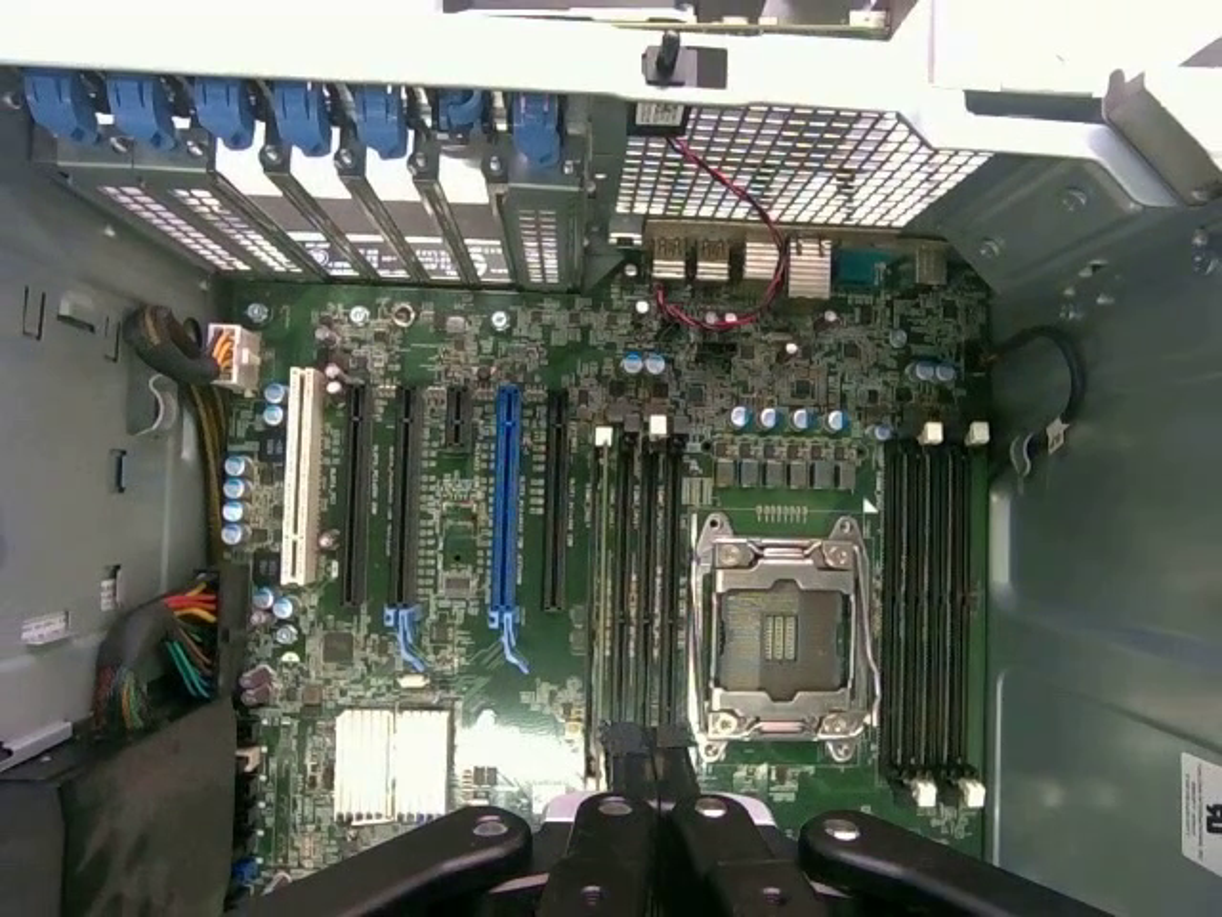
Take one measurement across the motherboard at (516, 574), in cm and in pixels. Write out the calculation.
Real span ~ 30.9 cm
Endpoints: (252, 585), (983, 557)
Span in the image = sqrt((983 - 252)**2 + (585 - 557)**2) = 732 px
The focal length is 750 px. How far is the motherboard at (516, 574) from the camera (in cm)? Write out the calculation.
Depth = focal length * real span / span in the image = 750 * 30.9 / 732 = 31.7 cm
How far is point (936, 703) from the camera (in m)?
0.319
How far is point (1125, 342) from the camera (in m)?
0.250
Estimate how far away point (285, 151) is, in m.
0.207
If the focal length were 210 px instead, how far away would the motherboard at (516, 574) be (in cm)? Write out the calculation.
Depth = focal length * real span / span in the image = 210 * 30.9 / 732 = 8.9 cm
